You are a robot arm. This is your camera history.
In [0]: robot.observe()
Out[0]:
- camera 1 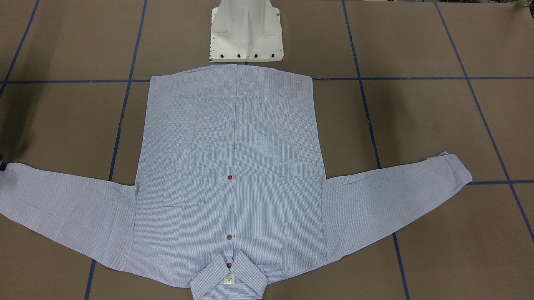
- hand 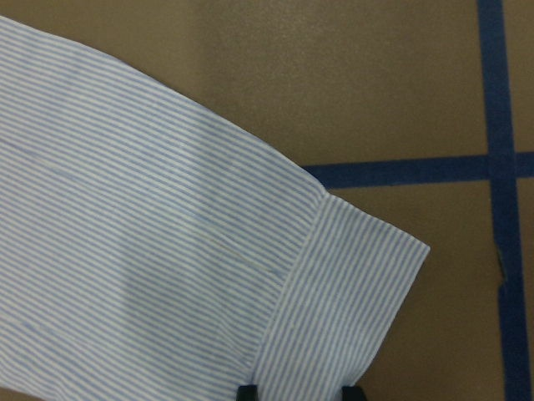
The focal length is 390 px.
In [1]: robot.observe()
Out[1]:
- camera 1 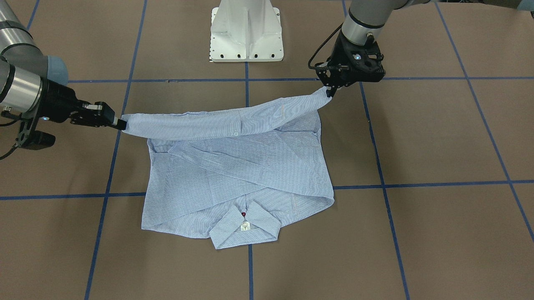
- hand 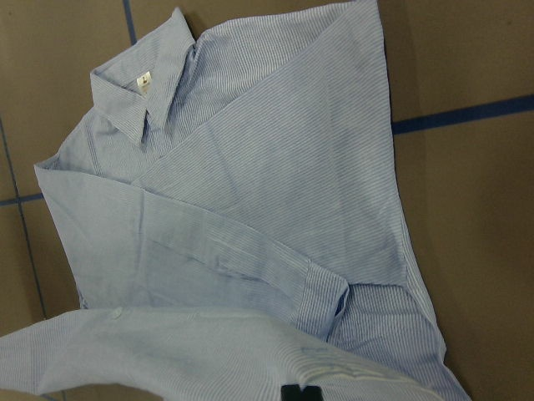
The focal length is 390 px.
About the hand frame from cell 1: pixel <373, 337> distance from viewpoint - 336 mm.
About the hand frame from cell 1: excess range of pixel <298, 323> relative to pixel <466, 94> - 110 mm.
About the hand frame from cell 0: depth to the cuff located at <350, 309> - 151 mm.
